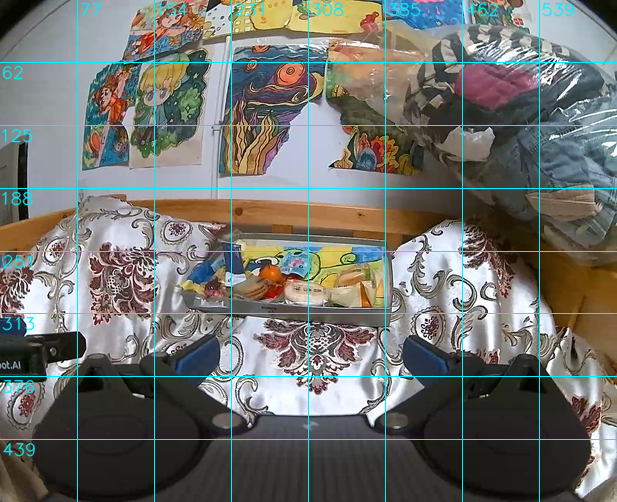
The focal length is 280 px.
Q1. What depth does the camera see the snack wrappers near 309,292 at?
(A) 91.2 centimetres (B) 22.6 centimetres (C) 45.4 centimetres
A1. (C)

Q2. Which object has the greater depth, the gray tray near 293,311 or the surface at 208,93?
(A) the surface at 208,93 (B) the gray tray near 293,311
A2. (A)

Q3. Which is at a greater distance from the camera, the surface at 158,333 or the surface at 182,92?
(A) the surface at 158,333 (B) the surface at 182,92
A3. (B)

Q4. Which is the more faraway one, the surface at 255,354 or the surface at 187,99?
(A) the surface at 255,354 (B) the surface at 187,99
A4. (B)

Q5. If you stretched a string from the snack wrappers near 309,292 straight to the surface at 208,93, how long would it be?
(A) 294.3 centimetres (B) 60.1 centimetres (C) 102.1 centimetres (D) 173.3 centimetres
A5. (B)

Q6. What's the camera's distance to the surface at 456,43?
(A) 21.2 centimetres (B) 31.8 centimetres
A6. (B)

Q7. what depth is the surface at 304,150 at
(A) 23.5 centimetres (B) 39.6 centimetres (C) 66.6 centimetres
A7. (C)

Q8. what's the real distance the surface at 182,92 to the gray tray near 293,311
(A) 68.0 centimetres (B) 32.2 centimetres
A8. (A)

